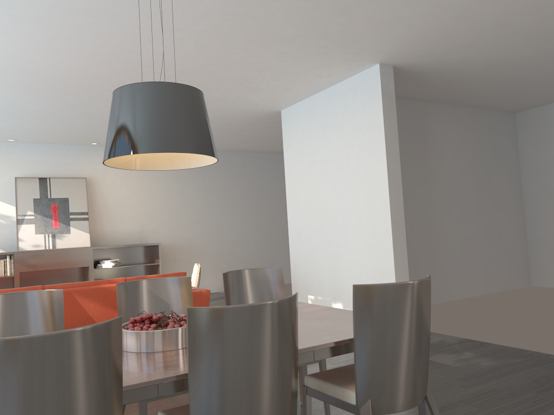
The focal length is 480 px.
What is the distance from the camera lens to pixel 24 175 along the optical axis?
879cm

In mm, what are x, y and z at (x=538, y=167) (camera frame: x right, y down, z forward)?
(4586, -633, 8412)

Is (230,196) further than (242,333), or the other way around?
(230,196)

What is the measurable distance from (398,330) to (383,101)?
13.3 feet

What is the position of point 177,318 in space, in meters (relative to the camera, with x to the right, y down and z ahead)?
(-0.49, 0.57, 2.37)

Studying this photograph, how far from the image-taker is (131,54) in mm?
4959

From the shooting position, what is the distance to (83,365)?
143cm

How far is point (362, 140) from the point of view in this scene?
5962 mm

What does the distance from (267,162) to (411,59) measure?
20.2 ft

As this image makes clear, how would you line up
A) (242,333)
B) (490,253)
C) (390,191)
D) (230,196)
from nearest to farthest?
(242,333) → (390,191) → (490,253) → (230,196)

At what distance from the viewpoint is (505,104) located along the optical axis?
808cm

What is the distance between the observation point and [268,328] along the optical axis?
174 centimetres

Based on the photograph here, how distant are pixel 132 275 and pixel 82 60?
17.6 ft

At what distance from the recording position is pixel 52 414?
1.38 meters

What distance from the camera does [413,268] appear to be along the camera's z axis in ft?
23.3

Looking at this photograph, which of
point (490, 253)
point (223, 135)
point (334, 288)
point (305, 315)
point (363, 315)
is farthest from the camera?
point (223, 135)

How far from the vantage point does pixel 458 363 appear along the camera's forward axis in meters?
4.13

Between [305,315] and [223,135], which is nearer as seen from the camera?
[305,315]

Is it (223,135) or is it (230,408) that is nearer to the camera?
(230,408)

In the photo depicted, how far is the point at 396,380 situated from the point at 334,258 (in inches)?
173

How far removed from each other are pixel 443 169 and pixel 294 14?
4.34 meters

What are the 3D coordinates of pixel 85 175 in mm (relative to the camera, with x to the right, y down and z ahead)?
(-3718, -534, 9327)

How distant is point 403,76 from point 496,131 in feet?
10.3
